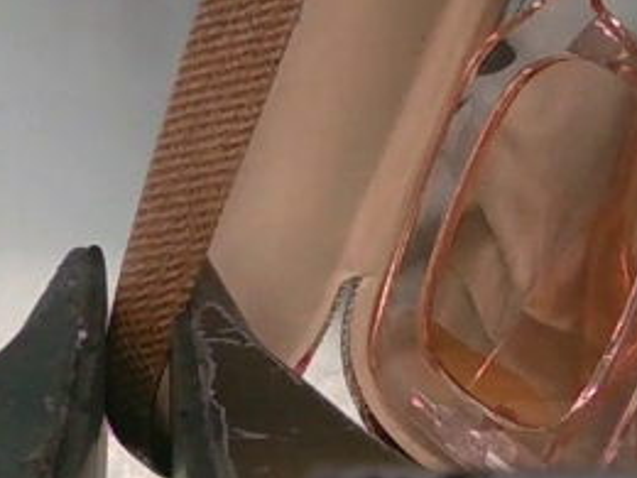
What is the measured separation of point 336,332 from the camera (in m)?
0.171

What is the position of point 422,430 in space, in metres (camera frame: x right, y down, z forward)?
(0.015, 0.029, 0.171)

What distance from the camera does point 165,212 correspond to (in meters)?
0.113

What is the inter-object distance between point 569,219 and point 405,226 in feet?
0.080

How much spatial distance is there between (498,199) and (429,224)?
0.011 m

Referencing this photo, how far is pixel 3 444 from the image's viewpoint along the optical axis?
0.081 meters

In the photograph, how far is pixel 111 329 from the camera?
0.114 m

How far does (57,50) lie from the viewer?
17.7 cm

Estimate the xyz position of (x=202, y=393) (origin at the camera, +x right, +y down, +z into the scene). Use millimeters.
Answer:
(-11, 14, 95)

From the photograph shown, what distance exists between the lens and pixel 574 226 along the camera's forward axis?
167mm

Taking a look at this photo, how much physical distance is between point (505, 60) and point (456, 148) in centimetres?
1.5

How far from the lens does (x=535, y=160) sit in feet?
0.545

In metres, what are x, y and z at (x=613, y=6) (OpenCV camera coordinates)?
(0.042, -0.034, 0.160)

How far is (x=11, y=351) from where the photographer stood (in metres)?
0.104

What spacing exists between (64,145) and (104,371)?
90 mm

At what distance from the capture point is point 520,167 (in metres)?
0.166

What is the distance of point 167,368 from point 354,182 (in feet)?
0.199
